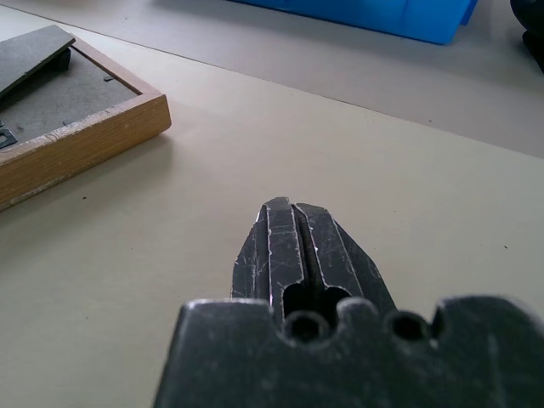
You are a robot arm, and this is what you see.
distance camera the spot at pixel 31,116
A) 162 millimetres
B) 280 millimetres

A)

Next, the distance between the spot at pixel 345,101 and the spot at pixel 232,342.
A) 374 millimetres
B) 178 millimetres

B)

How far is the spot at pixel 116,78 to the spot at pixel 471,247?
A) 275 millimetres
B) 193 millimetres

B)

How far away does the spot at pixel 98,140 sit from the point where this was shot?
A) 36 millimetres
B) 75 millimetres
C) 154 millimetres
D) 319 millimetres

C)

